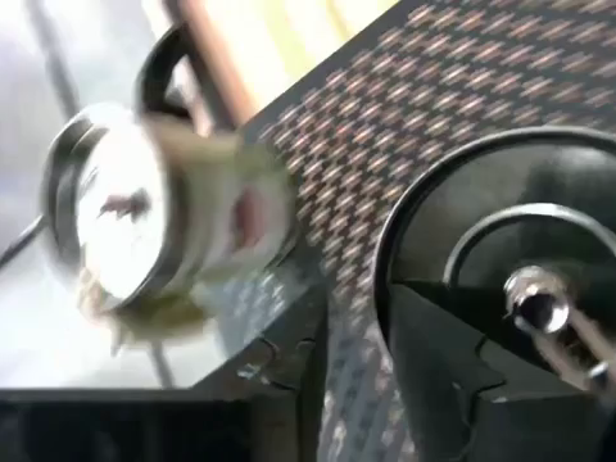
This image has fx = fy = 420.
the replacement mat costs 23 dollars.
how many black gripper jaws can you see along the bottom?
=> there are two black gripper jaws.
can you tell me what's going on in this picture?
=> it's a blurry close-up from a gripper camera, showing a cream mug-like container with a dark handle on the left, a dark patterned surface in the middle and a round dark object with a shiny metal piece on the right.
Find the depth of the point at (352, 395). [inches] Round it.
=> Roughly 8 in from the viewpoint.
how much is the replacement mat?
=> the replacement mat is 23 dollars.
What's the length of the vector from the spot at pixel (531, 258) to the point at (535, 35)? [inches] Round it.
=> My estimate is 4 in.
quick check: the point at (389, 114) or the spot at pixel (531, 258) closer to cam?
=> Going with the spot at pixel (531, 258).
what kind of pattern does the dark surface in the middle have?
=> it has a woven-looking pattern of rows of short, light dashes.
